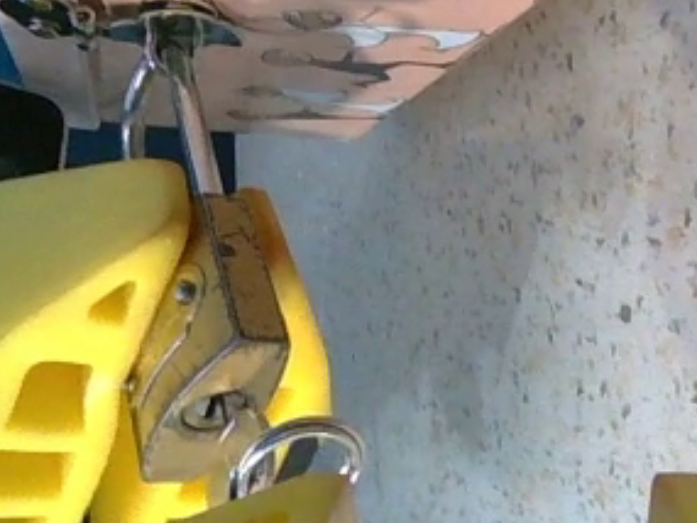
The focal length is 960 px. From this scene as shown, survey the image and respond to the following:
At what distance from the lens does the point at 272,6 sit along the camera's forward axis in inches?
6.06

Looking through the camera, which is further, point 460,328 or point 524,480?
point 460,328

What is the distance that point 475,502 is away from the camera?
231 mm

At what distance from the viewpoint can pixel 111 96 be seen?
21.1 centimetres

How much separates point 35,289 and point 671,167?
0.294 ft

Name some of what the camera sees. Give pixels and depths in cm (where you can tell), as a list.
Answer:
- small silver ring [304,448]
- padlock [211,336]: 12.0 cm

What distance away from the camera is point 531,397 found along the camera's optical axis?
0.640ft

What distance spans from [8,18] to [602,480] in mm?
126

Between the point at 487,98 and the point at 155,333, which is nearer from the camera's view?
the point at 155,333

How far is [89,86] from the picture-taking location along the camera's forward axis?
203 millimetres

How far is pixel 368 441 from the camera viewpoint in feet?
1.098

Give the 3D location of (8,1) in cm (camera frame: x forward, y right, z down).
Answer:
(15.2, -5.2, -4.0)

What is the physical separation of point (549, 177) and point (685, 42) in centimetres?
5.3

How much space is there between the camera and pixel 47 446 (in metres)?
0.133

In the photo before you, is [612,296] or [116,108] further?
[116,108]

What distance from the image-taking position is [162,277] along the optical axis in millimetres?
129

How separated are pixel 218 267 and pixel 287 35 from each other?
6.2cm

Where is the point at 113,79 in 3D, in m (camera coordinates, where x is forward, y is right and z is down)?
(0.198, -0.047, -0.037)
